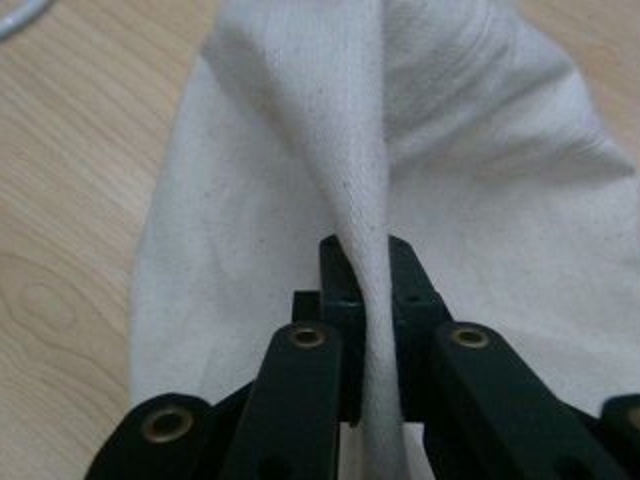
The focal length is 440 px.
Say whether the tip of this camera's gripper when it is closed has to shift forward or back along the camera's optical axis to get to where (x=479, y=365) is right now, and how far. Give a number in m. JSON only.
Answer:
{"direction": "back", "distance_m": 0.048}

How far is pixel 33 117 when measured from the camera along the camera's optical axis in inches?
7.60

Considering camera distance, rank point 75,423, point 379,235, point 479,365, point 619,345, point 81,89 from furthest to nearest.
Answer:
point 81,89 → point 619,345 → point 75,423 → point 379,235 → point 479,365

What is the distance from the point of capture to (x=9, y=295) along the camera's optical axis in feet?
0.54

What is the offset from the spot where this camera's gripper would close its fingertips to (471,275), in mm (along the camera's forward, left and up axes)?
(72, -55, -8)

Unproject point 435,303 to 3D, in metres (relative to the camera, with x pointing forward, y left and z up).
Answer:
(0.080, -0.021, -0.012)

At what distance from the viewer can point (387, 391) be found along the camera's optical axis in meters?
0.08

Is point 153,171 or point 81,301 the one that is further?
point 153,171

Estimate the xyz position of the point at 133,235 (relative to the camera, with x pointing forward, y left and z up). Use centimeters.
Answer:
(17.9, 7.7, 0.2)

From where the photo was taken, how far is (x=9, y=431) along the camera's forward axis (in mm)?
150

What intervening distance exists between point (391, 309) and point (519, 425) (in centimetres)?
3.3

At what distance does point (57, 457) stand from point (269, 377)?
132 mm

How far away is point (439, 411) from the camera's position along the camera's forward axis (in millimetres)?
71

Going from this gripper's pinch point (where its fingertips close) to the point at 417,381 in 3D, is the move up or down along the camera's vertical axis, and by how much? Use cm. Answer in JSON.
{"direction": "down", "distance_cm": 1.9}

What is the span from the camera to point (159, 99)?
0.666 feet

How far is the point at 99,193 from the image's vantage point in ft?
0.60

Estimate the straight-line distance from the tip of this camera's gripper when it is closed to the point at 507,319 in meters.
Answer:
0.10

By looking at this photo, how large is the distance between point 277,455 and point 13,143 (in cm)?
20.0

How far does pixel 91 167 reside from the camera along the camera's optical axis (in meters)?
0.19

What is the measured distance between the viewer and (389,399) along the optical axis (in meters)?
0.08

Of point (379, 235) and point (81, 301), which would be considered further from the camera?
point (81, 301)

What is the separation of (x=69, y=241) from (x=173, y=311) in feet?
0.17

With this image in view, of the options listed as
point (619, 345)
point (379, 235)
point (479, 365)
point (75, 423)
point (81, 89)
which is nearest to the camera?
point (479, 365)

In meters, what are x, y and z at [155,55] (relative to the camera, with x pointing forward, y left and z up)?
(0.211, 0.080, 0.090)

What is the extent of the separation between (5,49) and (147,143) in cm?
8.6

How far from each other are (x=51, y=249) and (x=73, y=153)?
44 mm

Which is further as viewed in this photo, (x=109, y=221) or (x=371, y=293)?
(x=109, y=221)
